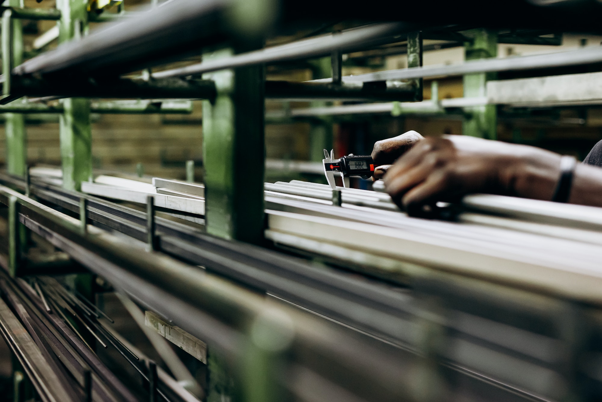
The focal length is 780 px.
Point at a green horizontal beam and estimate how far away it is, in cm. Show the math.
Pixel: (110, 89)
Opposite edges: (5, 91), (215, 89)
Span in the image = √((215 − 5)² + (91 − 89)²) = 210 px
Real span ≈ 33.9 cm
Depth = focal length × real span ÷ span in the image = 780 × 33.9 ÷ 210 = 125.9 cm
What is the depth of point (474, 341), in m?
0.806
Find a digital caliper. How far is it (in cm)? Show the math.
Pixel: (347, 167)
Opposite edges: (324, 168), (373, 166)
Span in the image = √((373 − 324)² + (168 − 166)²) = 49 px
Real span ≈ 9.3 cm
Depth = focal length × real span ÷ span in the image = 780 × 9.3 ÷ 49 = 148.0 cm
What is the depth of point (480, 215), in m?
1.060
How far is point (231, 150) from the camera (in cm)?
123.4
